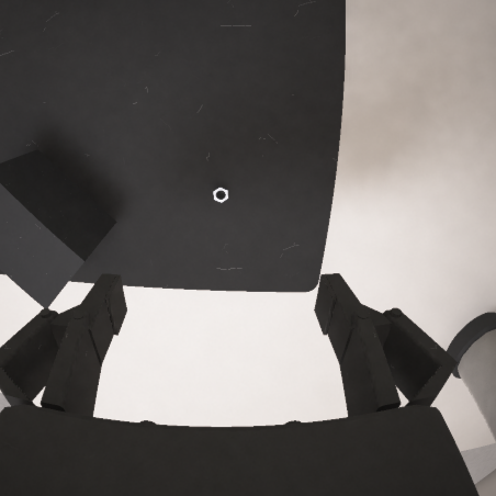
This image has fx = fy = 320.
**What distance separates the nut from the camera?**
21.8 centimeters.

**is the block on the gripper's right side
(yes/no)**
No.

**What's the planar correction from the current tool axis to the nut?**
0.0 centimeters to the right; 1.5 centimeters up.

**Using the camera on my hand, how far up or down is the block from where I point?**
2.0 centimeters up.

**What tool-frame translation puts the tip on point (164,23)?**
3.7 centimeters to the left; 13.6 centimeters up; 9.7 centimeters forward.

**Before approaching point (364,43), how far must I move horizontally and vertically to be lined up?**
9.8 centimeters to the right; 13.0 centimeters up.

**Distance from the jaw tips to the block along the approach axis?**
3.5 centimeters.

